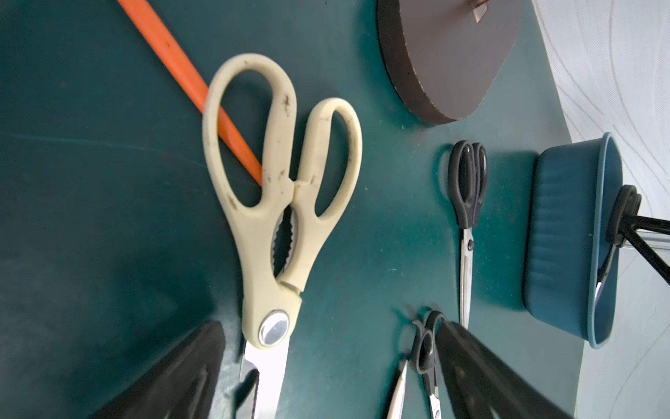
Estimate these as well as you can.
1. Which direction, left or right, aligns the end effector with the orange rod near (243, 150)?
left
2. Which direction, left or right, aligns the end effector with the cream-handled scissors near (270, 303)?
left
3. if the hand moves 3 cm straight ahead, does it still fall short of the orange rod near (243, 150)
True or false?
True
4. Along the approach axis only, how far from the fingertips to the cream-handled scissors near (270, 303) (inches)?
0.5
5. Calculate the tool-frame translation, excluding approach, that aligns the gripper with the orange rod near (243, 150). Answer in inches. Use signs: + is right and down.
[-1.5, -2.4]
